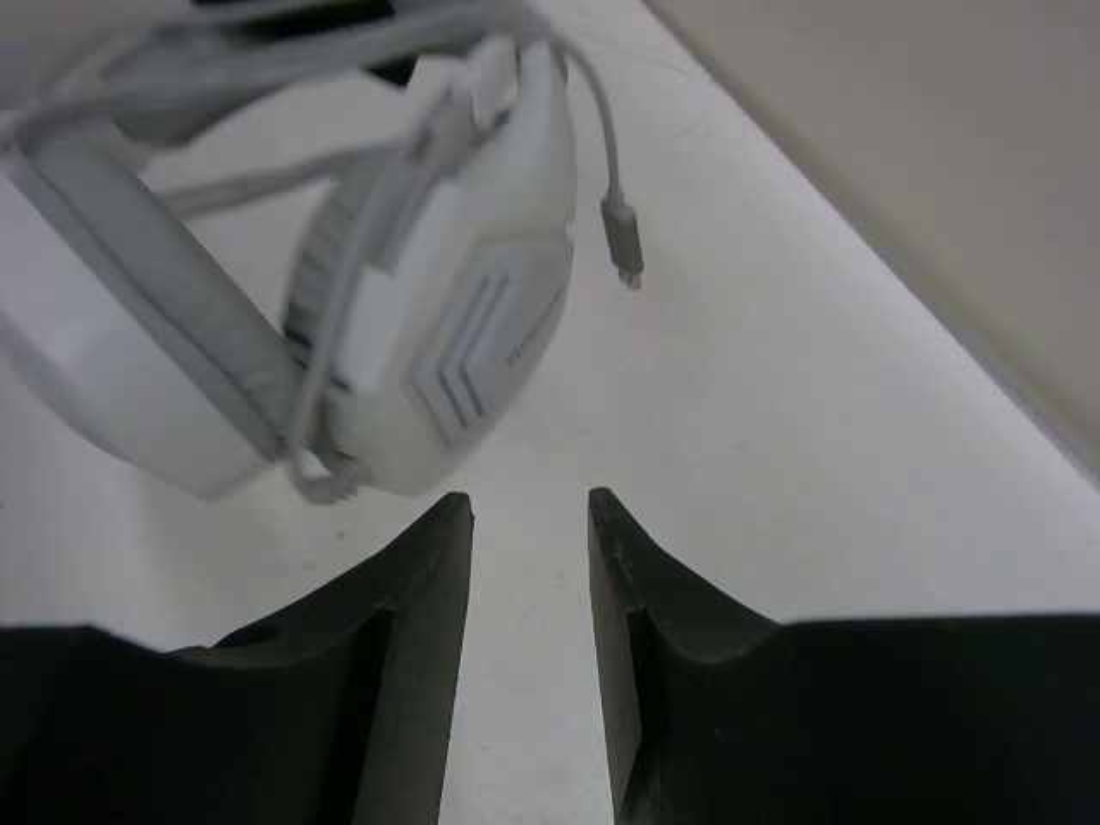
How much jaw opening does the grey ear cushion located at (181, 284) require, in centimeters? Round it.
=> Approximately 2 centimetres.
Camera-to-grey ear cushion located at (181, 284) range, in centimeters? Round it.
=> Approximately 16 centimetres.
